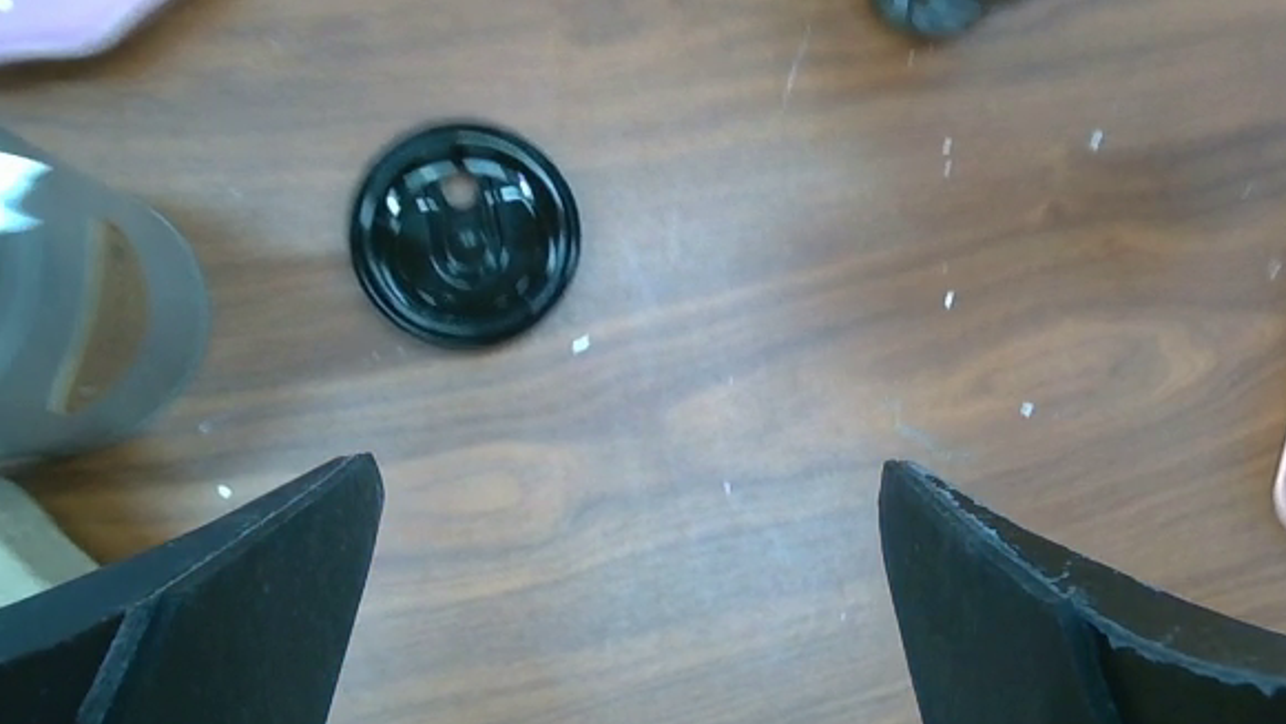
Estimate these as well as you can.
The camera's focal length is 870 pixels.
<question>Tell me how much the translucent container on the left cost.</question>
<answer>I can't tell what it cost, since the photo shows no price.</answer>
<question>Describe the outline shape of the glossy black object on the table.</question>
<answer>It has a round outline.</answer>
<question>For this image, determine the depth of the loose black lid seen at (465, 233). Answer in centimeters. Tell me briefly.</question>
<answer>From the lens, the loose black lid seen at (465, 233) is about 35.2 cm away.</answer>
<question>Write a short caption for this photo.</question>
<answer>A glossy black lid lies on a wood-grain surface beside a translucent container, with dark gripper fingers in the foreground.</answer>
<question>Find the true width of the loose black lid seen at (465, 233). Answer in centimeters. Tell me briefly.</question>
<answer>Edge to edge, the loose black lid seen at (465, 233) spans 8.8 cm.</answer>
